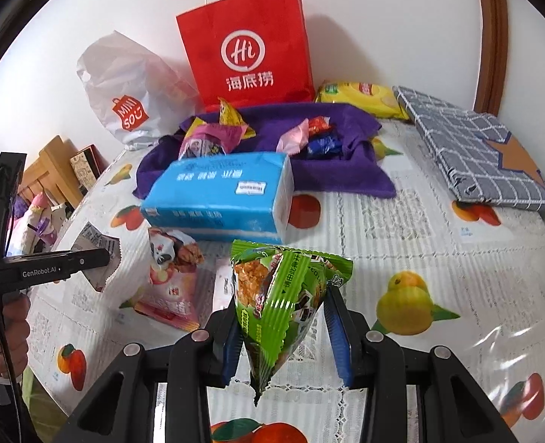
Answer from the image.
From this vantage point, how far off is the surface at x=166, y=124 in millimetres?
~446 millimetres

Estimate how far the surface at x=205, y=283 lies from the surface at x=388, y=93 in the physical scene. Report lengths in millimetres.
~482 millimetres

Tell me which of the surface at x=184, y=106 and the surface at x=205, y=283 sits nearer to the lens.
the surface at x=205, y=283

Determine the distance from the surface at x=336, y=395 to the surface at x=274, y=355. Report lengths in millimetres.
~99 millimetres

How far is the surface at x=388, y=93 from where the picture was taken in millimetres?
~387 millimetres

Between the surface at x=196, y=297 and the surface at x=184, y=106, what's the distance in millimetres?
~423 millimetres

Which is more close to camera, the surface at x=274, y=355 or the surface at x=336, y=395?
the surface at x=274, y=355

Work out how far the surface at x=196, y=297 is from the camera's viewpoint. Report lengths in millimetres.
~205 millimetres

